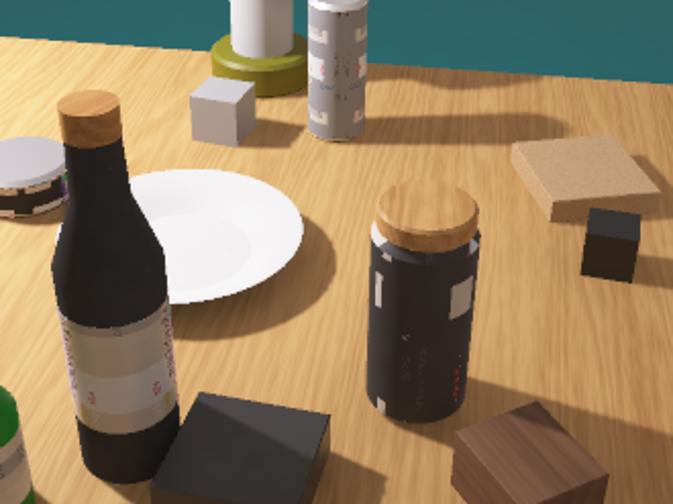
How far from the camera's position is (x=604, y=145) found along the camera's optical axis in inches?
35.80

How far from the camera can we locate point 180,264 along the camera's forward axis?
0.78 metres

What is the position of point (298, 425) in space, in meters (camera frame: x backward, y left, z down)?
(-0.605, 0.022, 0.101)

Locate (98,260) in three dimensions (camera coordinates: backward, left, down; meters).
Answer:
(-0.524, 0.121, 0.004)

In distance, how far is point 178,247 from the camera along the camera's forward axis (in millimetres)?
801

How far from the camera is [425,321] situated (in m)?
0.60

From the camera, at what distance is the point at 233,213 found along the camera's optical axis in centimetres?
83.7

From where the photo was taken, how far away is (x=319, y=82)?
0.92 metres

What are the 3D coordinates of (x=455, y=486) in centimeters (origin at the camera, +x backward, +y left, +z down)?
(-60.4, -6.9, 13.5)

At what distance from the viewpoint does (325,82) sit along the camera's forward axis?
91.8 cm

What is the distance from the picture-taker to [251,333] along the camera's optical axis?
72.2 centimetres

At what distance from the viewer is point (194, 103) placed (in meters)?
0.93
